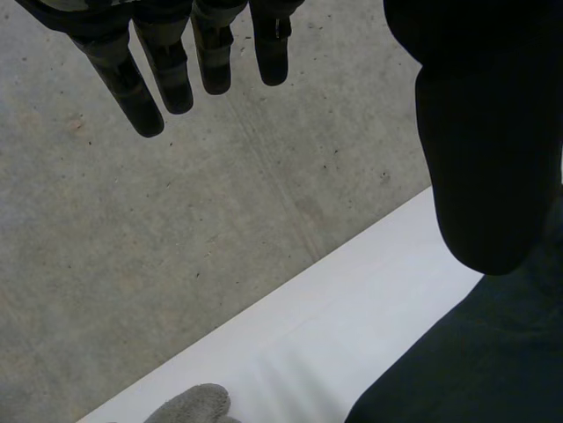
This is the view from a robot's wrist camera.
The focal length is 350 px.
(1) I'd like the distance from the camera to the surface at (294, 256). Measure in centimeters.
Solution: The surface at (294, 256) sits 65.9 cm from the camera.
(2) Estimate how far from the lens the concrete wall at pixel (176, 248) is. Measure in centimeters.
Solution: The distance between the camera and the concrete wall at pixel (176, 248) comes out to 59.0 cm.
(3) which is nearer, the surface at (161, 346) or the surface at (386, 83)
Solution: Looking at the surface at (161, 346) and the surface at (386, 83), what sits nearer the lens is the surface at (161, 346).
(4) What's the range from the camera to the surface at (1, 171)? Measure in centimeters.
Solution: Seen from the camera, the surface at (1, 171) lies at a depth of 50.5 cm.
